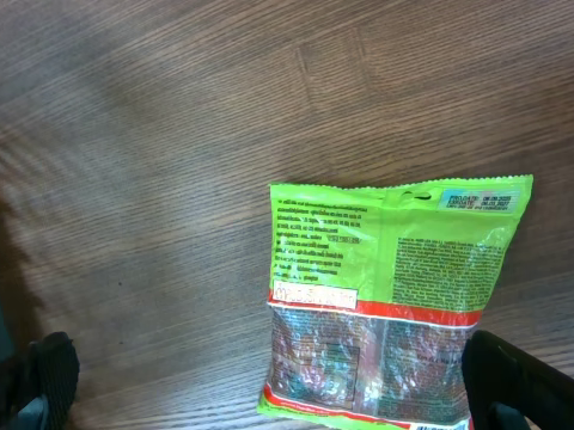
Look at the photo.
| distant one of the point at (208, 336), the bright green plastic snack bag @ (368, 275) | point at (208, 336) |
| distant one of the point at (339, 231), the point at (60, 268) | point at (60, 268) |
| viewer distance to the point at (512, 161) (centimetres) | 24 |
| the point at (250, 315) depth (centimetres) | 27 |
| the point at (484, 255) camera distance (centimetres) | 22 |
